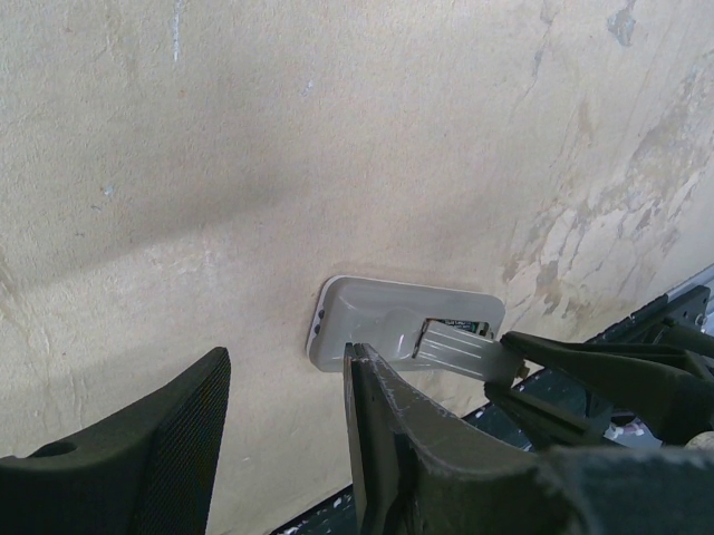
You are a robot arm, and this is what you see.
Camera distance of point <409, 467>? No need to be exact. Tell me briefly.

Maybe 7 cm.

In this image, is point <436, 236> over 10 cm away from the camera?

Yes.

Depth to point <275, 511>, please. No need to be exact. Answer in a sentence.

The camera is 27 cm from point <275, 511>.

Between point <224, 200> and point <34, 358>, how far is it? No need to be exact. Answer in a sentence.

I get 9 cm.

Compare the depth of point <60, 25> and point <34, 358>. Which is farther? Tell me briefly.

Point <34, 358>, I'd say.

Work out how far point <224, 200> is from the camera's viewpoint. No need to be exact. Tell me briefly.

Depth: 19 cm.

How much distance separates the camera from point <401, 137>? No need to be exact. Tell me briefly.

Somewhere near 24 cm.

